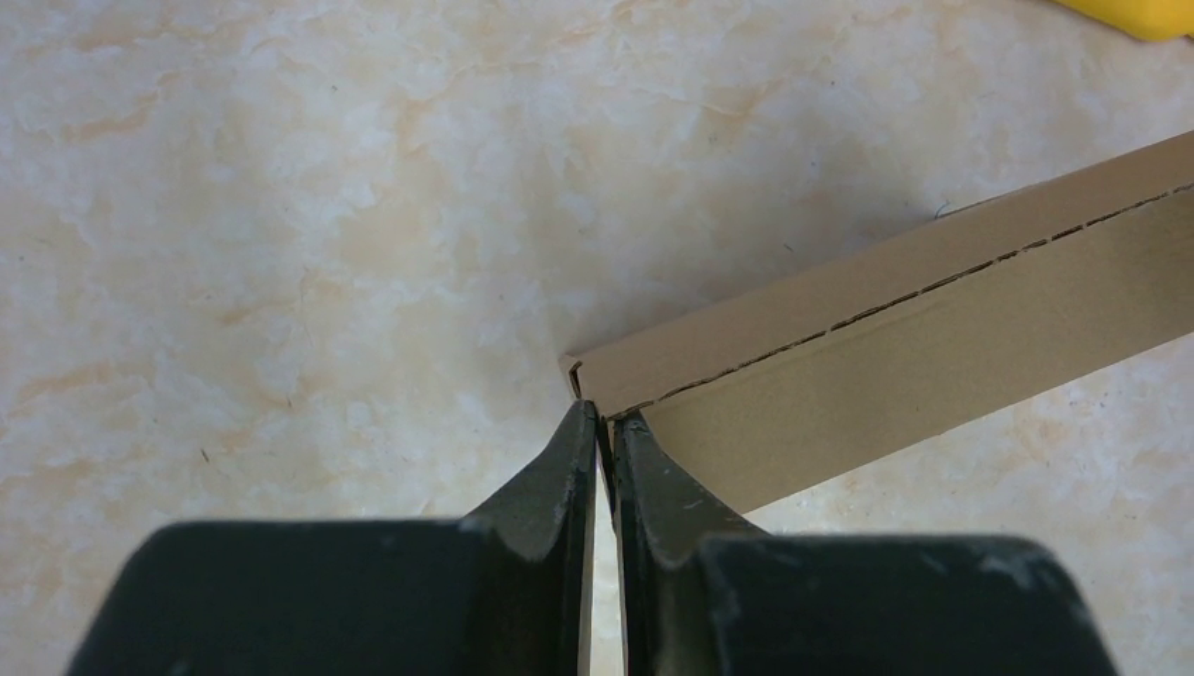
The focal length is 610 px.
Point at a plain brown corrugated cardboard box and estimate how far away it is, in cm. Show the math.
Location: (801, 379)
Edge pixels: (877, 245), (946, 429)
Apparent span = √((946 − 877)² + (429 − 245)²) = 197 px
Real span ≈ 6.4 cm
Distance = focal length × real span / apparent span = 610 × 6.4 / 197 = 19.8 cm
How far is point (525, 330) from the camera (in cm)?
36.6
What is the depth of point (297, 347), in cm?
35.5
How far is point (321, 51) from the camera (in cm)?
36.2
